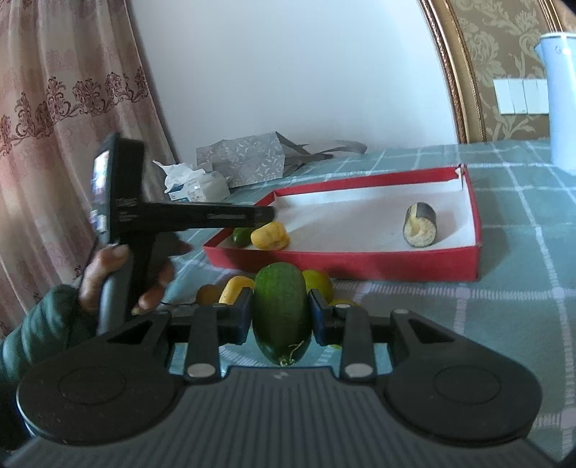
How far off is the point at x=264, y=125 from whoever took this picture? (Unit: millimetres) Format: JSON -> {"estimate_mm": 967}
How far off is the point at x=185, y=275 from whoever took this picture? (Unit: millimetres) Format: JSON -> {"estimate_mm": 362}
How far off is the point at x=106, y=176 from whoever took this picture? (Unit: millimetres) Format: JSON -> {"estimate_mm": 176}
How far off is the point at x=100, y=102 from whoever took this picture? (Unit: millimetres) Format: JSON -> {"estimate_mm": 974}
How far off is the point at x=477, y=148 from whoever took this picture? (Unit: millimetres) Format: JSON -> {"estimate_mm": 448}
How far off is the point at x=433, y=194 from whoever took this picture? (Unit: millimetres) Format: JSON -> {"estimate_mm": 321}
